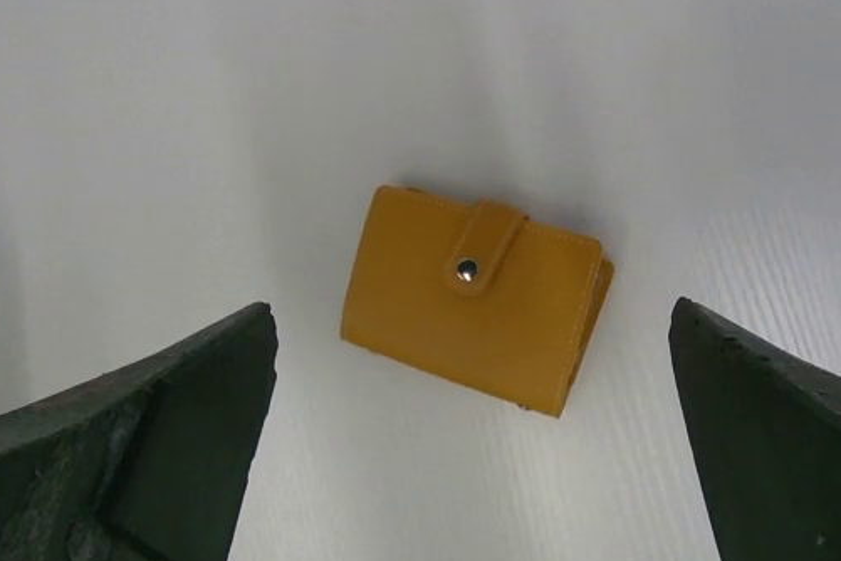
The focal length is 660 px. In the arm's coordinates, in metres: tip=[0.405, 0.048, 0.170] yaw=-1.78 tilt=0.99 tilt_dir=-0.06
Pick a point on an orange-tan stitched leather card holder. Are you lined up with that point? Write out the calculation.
Orange-tan stitched leather card holder: pixel (482, 296)
Where the gripper would land if lowered straight down: (546, 307)
Gap right in the image ≈ -0.028 m
Gap up in the image ≈ 0.004 m
Image right, in the arm's axes = (cos(yaw), sin(yaw)) = (cos(-1.78), sin(-1.78)) = (-0.208, -0.978)
Image up, in the arm's axes = (-sin(yaw), cos(yaw)) = (0.978, -0.208)
Move = gap right × image right + gap up × image up = -0.028 × (-0.208, -0.978) + 0.004 × (0.978, -0.208) = (0.010, 0.027) m
Target = tip + move = (0.405, 0.048) + (0.010, 0.027) = (0.415, 0.075) m
Length of the move = √(0.010² + 0.027²) = 0.029 m
Lined up (within 0.02 m)? 0.029 ≥ 0.02, so no
